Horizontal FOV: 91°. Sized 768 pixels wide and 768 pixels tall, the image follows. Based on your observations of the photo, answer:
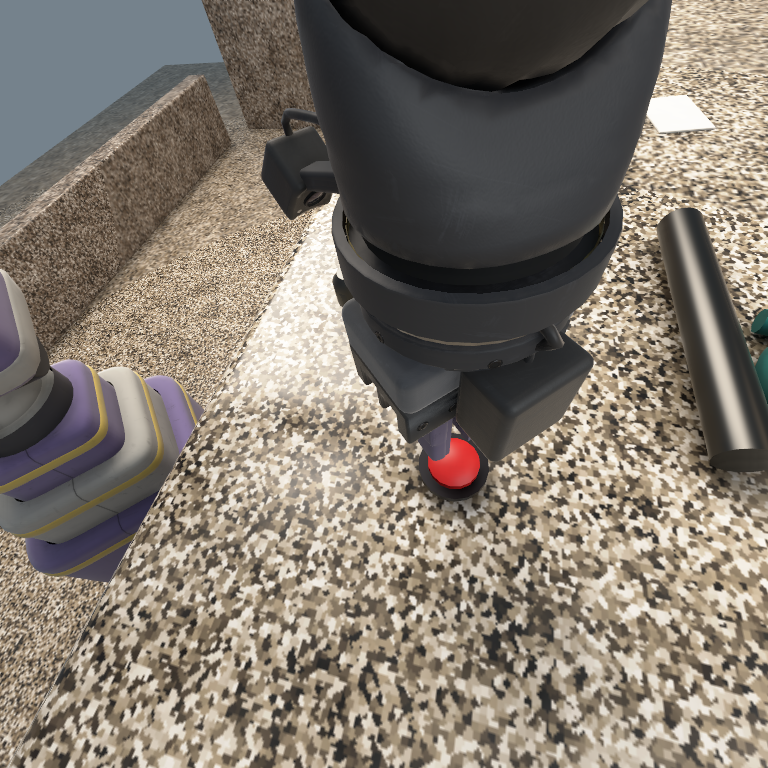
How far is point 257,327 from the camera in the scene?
33.9cm

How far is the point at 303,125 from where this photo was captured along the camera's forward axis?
2.319m

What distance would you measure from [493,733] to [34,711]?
3.976ft

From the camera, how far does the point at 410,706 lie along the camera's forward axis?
0.185m

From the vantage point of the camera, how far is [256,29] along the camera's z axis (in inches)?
77.67

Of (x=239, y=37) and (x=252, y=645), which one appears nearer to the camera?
(x=252, y=645)

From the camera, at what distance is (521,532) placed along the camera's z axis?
0.729ft

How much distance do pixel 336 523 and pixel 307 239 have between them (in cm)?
29.7

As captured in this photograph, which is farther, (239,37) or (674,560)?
(239,37)

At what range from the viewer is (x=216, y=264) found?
167.7 centimetres

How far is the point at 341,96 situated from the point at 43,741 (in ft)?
1.021

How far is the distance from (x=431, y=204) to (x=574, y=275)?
3.4cm

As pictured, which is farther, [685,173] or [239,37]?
[239,37]

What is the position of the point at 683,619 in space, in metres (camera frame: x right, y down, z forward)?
(0.152, 0.119, 0.192)

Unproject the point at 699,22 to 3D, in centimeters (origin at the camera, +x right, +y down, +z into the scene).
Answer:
(51.1, -58.5, 61.2)

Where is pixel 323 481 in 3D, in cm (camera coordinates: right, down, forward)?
(-4.0, 6.5, 25.2)

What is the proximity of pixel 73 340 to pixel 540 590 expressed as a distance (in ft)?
6.147

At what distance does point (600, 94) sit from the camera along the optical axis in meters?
0.063

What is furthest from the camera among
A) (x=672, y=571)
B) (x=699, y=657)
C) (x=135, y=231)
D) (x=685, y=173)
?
(x=135, y=231)

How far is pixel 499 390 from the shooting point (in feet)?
0.329

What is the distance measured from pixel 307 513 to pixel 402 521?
0.061 meters

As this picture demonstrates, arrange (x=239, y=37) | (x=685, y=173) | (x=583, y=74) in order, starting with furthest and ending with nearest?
1. (x=239, y=37)
2. (x=685, y=173)
3. (x=583, y=74)

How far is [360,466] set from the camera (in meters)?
0.255
